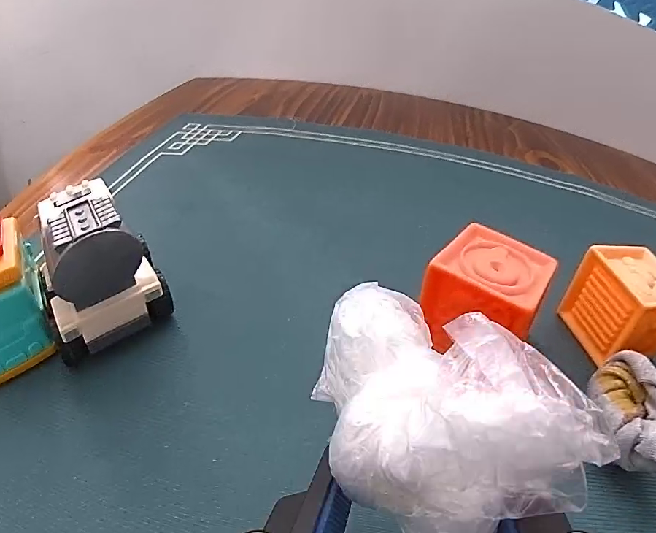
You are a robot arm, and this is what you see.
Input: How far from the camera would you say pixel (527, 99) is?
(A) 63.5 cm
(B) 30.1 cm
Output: A
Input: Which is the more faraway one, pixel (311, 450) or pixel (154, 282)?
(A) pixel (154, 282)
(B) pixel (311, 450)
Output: A
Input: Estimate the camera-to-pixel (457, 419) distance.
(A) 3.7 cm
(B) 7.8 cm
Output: B
